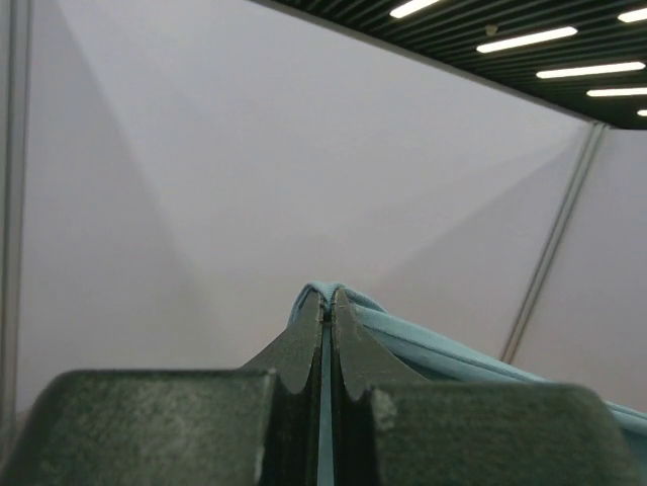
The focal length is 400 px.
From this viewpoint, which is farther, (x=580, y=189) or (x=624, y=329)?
(x=580, y=189)

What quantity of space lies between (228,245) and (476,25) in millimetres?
3656

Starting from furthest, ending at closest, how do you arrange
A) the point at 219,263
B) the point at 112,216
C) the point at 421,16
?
the point at 421,16 → the point at 219,263 → the point at 112,216

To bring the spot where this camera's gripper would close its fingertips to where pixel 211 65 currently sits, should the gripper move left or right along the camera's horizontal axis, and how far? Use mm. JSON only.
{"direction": "left", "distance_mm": 211}

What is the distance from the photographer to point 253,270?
844mm

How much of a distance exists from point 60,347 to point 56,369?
5.0 centimetres

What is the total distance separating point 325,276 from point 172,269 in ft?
1.07

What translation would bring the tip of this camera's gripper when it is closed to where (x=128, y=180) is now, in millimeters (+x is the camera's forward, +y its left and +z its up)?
(569, 368, 140)

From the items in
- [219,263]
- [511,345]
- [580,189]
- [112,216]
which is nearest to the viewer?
[112,216]

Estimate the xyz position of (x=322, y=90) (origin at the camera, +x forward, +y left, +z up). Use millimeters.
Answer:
(773, 14, 305)

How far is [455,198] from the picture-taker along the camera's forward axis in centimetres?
94.0

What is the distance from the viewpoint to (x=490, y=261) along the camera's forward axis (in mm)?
1031

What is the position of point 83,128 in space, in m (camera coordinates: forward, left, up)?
(0.672, 0.426, 0.203)

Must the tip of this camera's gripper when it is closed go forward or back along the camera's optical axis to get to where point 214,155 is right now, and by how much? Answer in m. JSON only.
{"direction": "forward", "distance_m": 0.601}

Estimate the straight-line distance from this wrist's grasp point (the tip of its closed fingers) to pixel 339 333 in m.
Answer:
0.05

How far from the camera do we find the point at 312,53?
747 mm

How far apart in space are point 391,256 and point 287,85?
1.452 feet

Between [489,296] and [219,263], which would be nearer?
[219,263]

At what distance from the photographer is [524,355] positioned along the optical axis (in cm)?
110.2

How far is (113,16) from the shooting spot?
0.64 m

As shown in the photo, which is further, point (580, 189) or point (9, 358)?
point (580, 189)

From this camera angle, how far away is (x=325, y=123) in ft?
2.61

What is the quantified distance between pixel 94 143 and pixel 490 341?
1.08 meters

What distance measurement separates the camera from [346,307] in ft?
0.41

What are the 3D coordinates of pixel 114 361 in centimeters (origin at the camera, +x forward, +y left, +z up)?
(81.6, 45.0, -24.2)

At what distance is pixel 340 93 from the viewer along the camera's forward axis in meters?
0.79

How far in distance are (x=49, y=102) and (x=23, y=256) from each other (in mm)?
277
